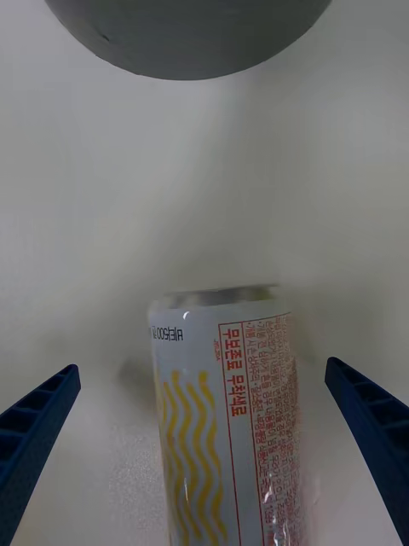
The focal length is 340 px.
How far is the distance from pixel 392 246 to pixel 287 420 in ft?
0.305

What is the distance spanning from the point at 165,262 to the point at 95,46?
0.105 m

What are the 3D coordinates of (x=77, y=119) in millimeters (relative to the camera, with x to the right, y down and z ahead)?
(-60, -74, 159)

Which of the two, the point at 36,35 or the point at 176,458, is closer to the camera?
the point at 176,458

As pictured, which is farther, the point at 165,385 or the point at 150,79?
the point at 150,79

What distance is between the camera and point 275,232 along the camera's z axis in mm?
151

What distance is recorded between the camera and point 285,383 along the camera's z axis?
105 millimetres

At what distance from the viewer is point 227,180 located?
0.154 m

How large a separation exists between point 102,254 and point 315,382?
4.45 inches

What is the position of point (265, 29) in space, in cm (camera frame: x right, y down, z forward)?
(2.5, -9.9, 13.4)

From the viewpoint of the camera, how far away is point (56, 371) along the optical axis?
15.5 centimetres

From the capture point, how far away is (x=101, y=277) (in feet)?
0.511

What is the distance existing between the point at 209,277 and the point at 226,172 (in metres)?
0.049

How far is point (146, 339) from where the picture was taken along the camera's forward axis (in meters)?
0.153

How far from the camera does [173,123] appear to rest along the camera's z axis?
0.512ft

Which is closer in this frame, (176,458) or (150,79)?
(176,458)

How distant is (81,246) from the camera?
157 millimetres

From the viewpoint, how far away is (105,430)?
153 millimetres

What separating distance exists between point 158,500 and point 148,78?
0.643ft

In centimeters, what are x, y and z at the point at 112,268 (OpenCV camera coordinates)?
(-4.2, -0.3, 15.5)

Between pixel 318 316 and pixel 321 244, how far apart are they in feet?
0.107
